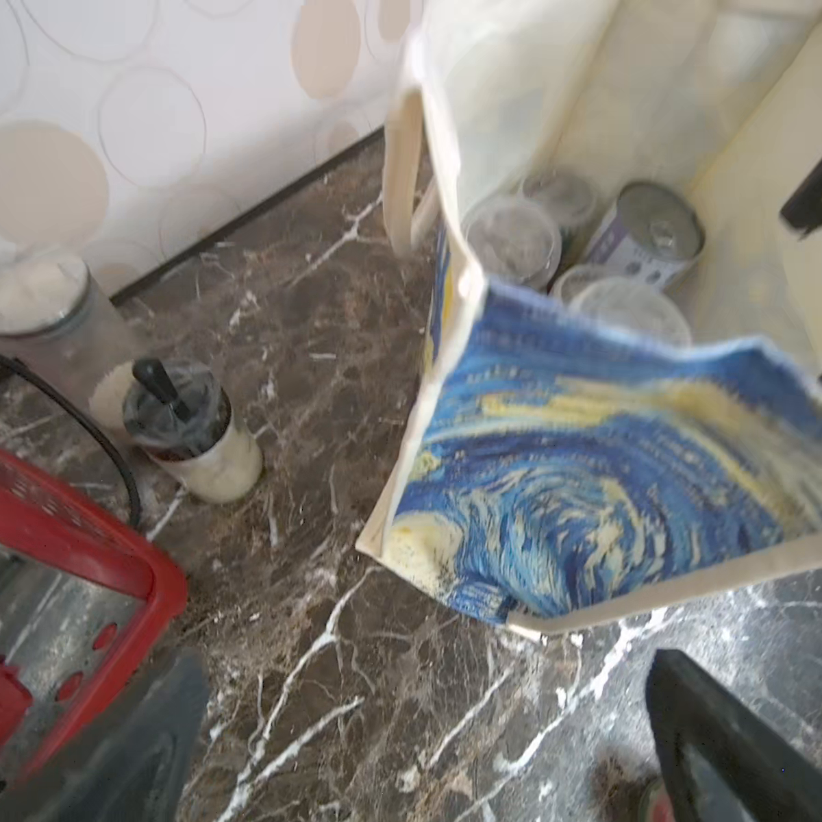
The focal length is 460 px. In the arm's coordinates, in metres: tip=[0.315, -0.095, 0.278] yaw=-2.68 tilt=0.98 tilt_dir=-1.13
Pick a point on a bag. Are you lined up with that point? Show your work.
Bag: at (617, 475)
Spot straight below the gripper: (416, 679)
Offset right in the image ≈ 0.084 m
Offset up in the image ≈ 0.071 m
Image right, in the arm's axes = (cos(yaw), sin(yaw)) = (cos(-2.68), sin(-2.68)) = (-0.895, -0.445)
Image up, in the arm's axes = (-sin(yaw), cos(yaw)) = (0.445, -0.895)
Move = offset right × image right + offset up × image up = 0.084 × (-0.895, -0.445) + 0.071 × (0.445, -0.895) = (-0.044, -0.101) m
New position = tip + move = (0.315, -0.095) + (-0.044, -0.101) = (0.271, -0.196) m
Distance to move = √((-0.044)² + (-0.101)²) = 0.110 m
Lined up (within 0.02 m)? 0.110 ≥ 0.02, so no
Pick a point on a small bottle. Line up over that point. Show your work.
Small bottle: at (183, 423)
Spot straight below the gripper: (416, 679)
Offset right in the image ≈ -0.152 m
Offset up in the image ≈ 0.135 m
Image right, in the arm's axes = (cos(yaw), sin(yaw)) = (cos(-2.68), sin(-2.68)) = (-0.895, -0.445)
Image up, in the arm's axes = (-sin(yaw), cos(yaw)) = (0.445, -0.895)
Move = offset right × image right + offset up × image up = -0.152 × (-0.895, -0.445) + 0.135 × (0.445, -0.895) = (0.196, -0.053) m
New position = tip + move = (0.315, -0.095) + (0.196, -0.053) = (0.511, -0.148) m
Distance to move = √(0.196² + (-0.053)²) = 0.203 m
Lined up before the move (within 0.02 m)? 0.203 ≥ 0.02, so no
